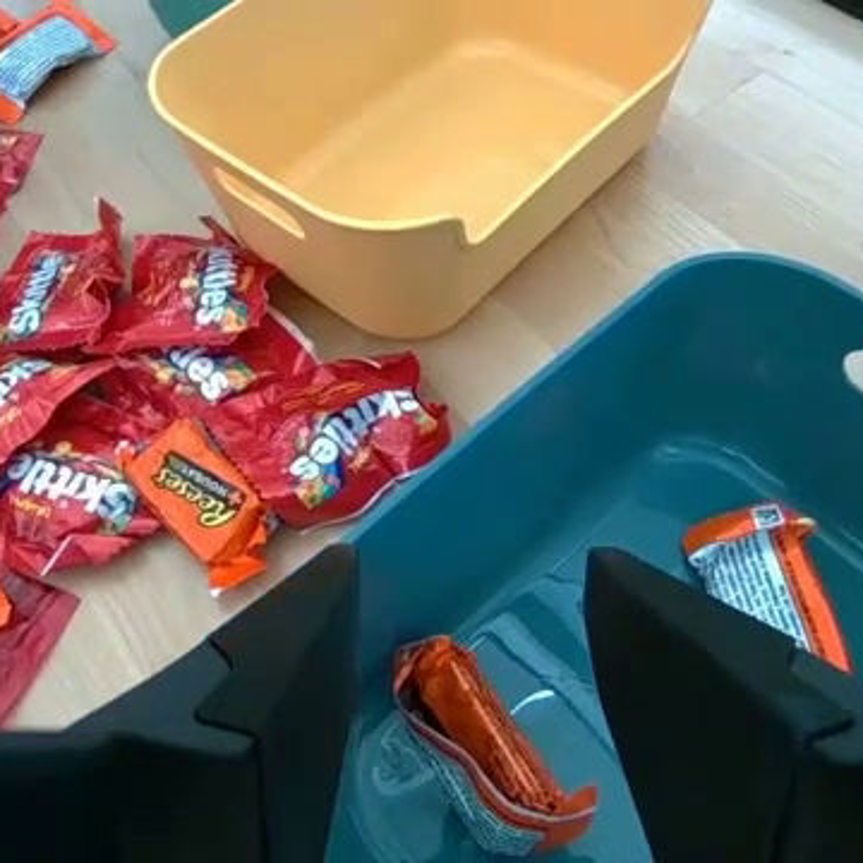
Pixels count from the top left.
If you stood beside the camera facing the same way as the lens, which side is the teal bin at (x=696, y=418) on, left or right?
right
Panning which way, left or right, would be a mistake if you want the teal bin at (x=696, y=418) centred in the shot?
left
